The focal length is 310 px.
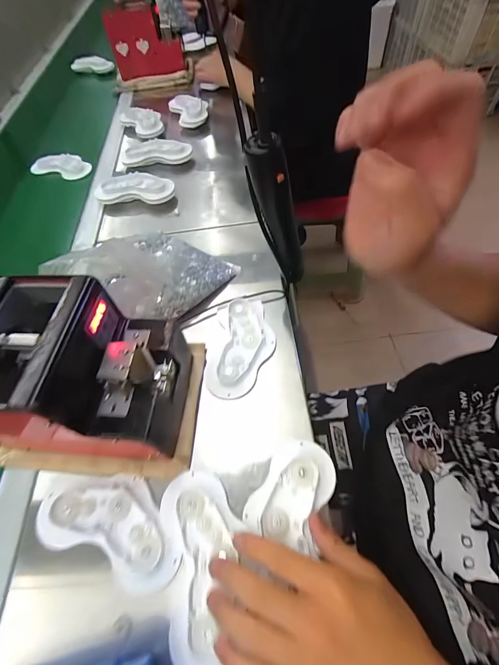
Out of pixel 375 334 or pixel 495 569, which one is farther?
pixel 375 334

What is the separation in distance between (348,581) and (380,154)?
0.959 feet

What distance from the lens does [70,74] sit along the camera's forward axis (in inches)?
41.54

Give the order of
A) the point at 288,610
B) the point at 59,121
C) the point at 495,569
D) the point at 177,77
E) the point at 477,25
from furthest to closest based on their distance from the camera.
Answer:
1. the point at 477,25
2. the point at 59,121
3. the point at 177,77
4. the point at 495,569
5. the point at 288,610

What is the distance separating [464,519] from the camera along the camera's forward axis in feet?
1.001

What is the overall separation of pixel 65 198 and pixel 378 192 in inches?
29.47

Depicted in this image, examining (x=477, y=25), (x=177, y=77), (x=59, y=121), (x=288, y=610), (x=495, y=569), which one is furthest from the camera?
(x=477, y=25)

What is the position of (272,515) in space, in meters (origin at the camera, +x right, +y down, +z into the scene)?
(0.022, 0.171, 0.294)

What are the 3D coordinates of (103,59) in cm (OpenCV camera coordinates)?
(-49.5, -92.6, 106.5)

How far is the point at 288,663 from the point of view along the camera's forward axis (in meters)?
0.211

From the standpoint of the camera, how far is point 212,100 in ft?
2.757

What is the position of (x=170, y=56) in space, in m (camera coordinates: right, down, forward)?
(-0.218, -0.763, 0.867)

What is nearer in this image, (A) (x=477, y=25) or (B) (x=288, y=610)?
(B) (x=288, y=610)

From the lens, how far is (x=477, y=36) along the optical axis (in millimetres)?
1755

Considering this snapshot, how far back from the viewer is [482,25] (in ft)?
5.543

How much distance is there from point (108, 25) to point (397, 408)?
1152 millimetres

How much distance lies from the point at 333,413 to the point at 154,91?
1.042m

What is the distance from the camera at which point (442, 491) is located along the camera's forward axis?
33.1 cm

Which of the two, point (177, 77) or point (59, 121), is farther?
point (59, 121)

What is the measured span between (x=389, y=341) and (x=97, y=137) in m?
1.425

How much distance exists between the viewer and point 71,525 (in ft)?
0.988

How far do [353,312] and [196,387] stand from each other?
100.3 centimetres

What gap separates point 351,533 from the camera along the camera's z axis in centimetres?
45.2
